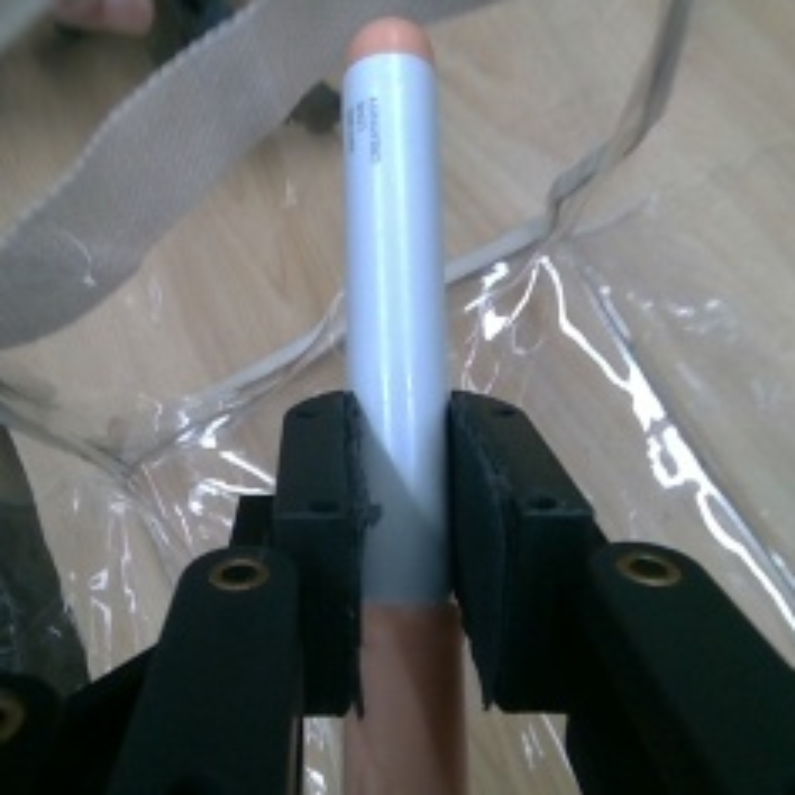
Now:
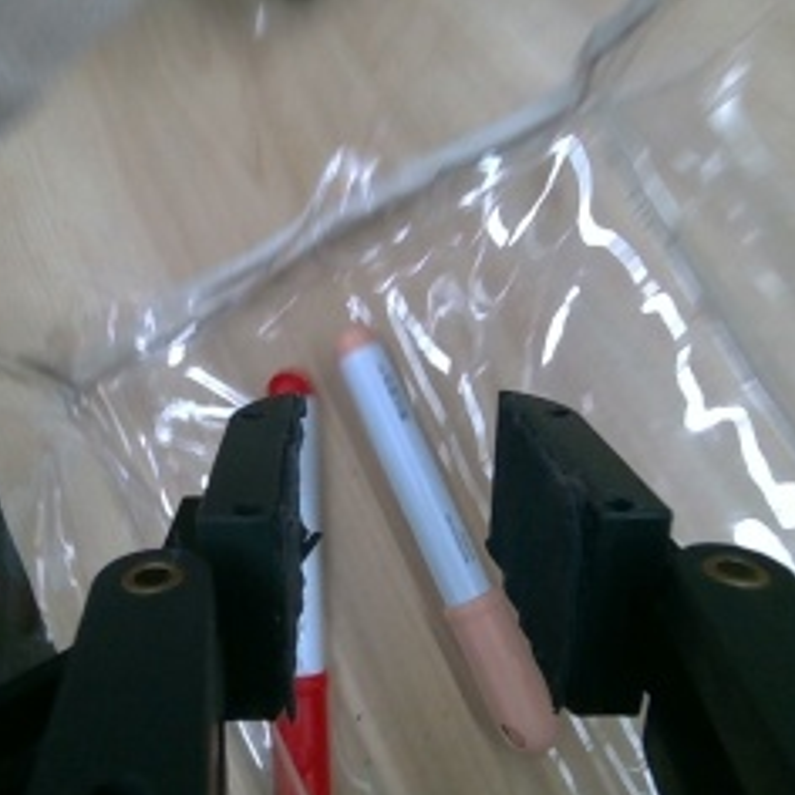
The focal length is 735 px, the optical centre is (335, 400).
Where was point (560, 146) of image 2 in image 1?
[535, 266]
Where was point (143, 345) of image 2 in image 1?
[182, 432]
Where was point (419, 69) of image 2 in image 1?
hidden
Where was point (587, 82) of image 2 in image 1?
[555, 218]
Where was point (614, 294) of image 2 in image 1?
[584, 390]
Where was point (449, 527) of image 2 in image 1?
hidden
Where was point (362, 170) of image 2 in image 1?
hidden
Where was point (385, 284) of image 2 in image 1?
hidden
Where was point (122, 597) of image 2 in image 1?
on the gripper
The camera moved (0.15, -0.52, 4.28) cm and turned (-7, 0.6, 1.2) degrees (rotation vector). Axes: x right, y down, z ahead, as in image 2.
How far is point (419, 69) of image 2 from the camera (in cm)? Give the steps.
In image 1: hidden, so can't triangulate
Depth ≈ 25.5 cm
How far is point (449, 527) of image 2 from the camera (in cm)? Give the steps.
In image 1: hidden, so can't triangulate
Depth ≈ 21.4 cm
